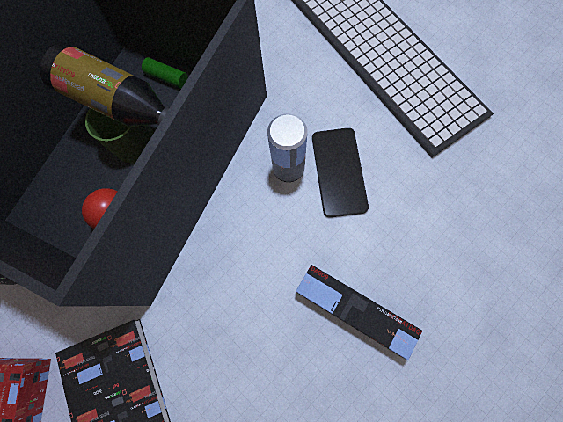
The z-distance from the camera to the cylinder @ (164, 72) is 613 mm.
The z-distance from the camera to the spot at pixel (157, 106) is 485 mm.
The z-distance from the camera to the can @ (288, 147) is 457 mm.
